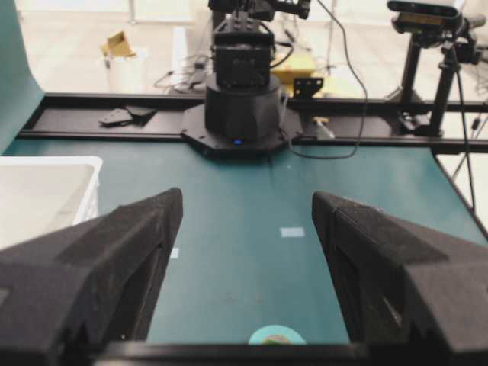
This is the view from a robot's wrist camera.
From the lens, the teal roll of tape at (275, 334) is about 0.472 m away.
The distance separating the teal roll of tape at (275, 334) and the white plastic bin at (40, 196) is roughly 0.301 m.
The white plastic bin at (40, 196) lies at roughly 0.548 m from the camera.
